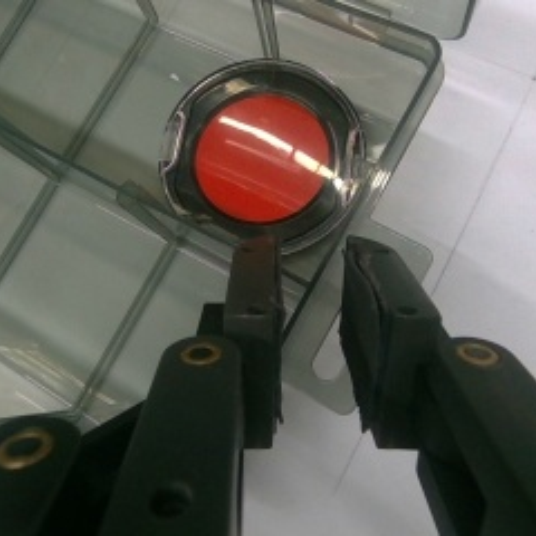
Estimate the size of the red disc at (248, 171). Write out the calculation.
True size ≈ 3.7 cm
Endpoints: (214, 206), (309, 111)
Size in the image = √((309 − 214)² + (206 − 111)²) = 134 px
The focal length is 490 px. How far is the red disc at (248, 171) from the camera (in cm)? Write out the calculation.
Depth = focal length × true size / size in the image = 490 × 3.7 / 134 = 13.5 cm
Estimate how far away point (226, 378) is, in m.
0.068
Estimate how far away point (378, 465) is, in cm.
13.3
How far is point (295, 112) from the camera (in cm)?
13.2
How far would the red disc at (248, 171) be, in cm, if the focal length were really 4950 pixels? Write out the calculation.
Depth = focal length × true size / size in the image = 4950 × 3.7 / 134 = 136.7 cm
